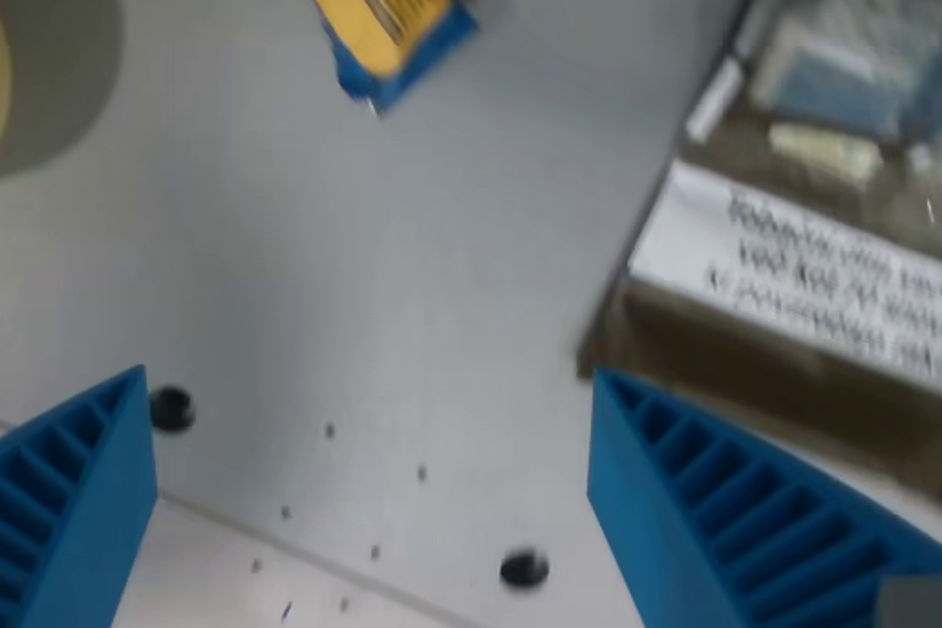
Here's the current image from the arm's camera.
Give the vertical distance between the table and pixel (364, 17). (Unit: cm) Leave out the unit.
3.1

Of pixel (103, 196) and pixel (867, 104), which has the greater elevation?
pixel (867, 104)

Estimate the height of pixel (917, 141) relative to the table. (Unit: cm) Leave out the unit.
1.7

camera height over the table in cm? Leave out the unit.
34.1

